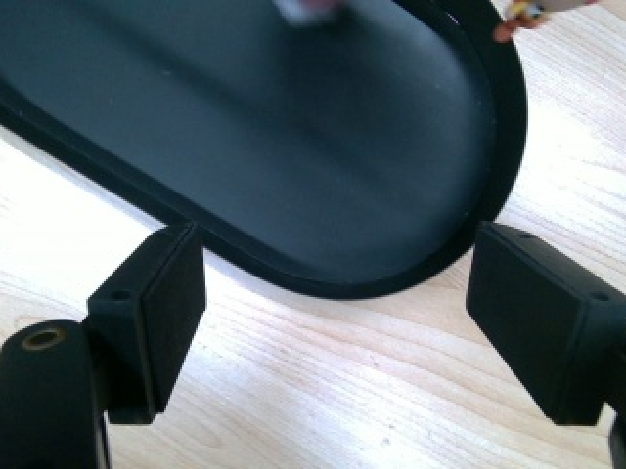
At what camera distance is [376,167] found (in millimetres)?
208

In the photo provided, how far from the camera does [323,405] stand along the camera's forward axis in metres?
0.22

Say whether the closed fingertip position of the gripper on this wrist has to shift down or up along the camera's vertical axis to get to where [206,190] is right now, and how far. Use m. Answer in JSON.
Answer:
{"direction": "up", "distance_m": 0.028}

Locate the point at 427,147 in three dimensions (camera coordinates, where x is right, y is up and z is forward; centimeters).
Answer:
(5.5, 4.2, 20.7)

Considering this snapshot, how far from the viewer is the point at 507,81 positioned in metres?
0.20

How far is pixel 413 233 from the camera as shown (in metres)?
0.21

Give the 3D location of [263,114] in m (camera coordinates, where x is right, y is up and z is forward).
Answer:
(-0.024, 0.058, 0.206)

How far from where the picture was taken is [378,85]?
0.672ft

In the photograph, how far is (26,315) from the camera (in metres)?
0.22

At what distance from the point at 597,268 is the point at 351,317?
126 mm

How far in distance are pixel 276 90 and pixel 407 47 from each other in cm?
6.6

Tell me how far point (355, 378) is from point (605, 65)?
0.647 ft

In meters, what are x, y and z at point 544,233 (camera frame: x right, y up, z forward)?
(0.115, 0.001, 0.214)

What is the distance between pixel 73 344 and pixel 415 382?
18.8cm

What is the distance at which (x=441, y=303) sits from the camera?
21.6 cm

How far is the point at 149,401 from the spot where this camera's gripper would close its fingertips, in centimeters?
5.8

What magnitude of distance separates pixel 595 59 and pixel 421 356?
0.554ft

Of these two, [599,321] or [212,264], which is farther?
[212,264]

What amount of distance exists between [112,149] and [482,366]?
0.22 meters

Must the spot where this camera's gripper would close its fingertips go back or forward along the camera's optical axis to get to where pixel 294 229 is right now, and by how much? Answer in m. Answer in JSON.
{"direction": "forward", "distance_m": 0.099}

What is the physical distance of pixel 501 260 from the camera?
0.300ft

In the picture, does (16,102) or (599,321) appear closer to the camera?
(599,321)

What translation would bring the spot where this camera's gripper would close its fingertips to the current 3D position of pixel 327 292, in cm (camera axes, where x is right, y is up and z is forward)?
(0.1, -2.2, 9.9)

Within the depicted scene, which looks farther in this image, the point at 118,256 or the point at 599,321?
the point at 118,256

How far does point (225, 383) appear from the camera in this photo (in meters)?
0.22
